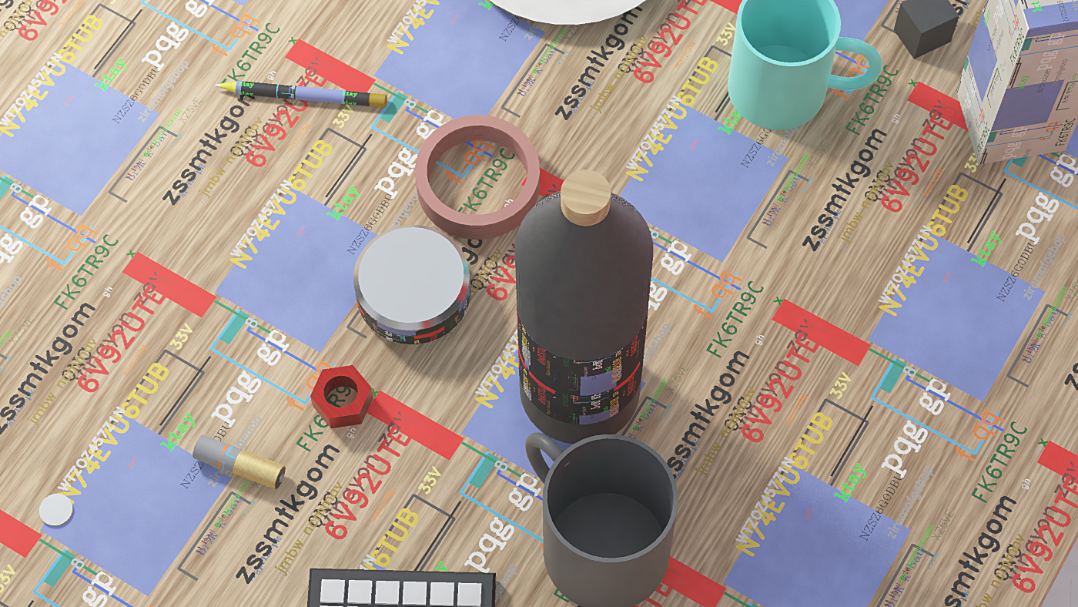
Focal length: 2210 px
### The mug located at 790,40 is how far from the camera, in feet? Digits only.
5.6

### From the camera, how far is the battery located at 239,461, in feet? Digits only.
5.1

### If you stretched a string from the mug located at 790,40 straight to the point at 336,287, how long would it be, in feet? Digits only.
1.3

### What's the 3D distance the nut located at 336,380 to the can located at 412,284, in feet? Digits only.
0.3

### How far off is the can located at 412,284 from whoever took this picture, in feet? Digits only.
5.3

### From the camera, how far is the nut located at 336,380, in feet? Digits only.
5.3

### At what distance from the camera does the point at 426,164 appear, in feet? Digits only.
5.4

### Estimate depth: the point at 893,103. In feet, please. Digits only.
5.6

